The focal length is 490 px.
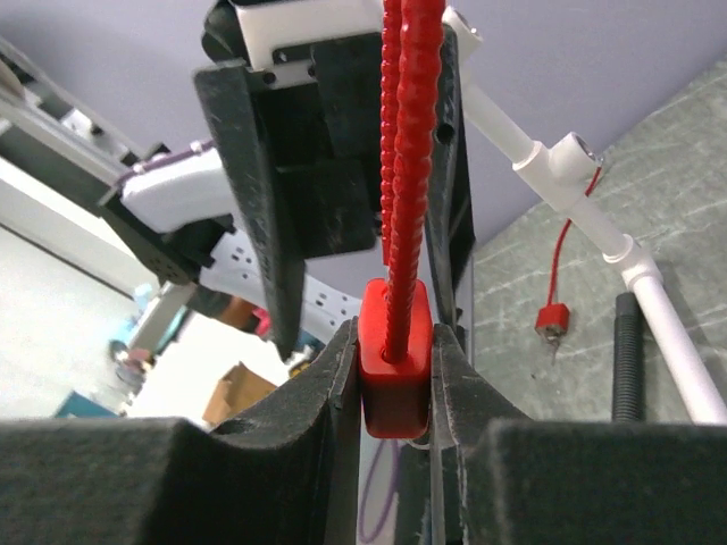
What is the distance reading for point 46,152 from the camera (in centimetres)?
94.4

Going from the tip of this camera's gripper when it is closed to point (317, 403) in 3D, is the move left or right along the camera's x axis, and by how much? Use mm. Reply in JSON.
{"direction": "left", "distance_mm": 19}

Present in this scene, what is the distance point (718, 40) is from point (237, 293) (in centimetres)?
67.5

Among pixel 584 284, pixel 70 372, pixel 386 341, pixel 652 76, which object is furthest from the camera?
pixel 70 372

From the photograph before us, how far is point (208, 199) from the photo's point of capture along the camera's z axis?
44.1cm

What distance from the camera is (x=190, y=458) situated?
37mm

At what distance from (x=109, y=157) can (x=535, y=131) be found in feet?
2.362

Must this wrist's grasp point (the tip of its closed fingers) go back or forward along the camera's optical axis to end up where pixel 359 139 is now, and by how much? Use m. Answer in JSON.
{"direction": "forward", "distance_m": 0.077}

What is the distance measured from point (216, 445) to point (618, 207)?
632 mm

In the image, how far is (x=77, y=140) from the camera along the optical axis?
2.908 ft

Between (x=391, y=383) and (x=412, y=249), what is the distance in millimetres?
40

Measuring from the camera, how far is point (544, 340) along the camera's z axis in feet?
1.797

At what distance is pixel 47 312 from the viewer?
3.091 metres

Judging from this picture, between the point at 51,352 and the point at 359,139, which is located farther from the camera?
the point at 51,352

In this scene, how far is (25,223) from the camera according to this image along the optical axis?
10.706 feet

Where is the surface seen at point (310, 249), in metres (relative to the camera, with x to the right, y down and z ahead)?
(-0.026, -0.012, 0.252)

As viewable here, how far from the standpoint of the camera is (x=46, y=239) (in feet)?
10.839

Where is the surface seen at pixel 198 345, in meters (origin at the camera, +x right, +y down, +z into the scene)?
(-1.015, 0.455, 3.198)

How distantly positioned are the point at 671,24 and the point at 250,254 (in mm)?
594

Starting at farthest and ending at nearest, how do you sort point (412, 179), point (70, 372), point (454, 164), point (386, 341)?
point (70, 372), point (454, 164), point (386, 341), point (412, 179)

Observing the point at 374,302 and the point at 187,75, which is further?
the point at 187,75

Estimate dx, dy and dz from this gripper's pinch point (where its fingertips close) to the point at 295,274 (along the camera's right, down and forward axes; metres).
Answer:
(-0.040, -0.017, 0.067)

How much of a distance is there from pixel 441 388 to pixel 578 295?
50.9 cm

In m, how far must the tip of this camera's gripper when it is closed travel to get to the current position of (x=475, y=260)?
0.679

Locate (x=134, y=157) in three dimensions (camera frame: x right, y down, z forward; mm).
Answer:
(-398, -203, 911)

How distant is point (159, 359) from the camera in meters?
3.035

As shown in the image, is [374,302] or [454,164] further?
[454,164]
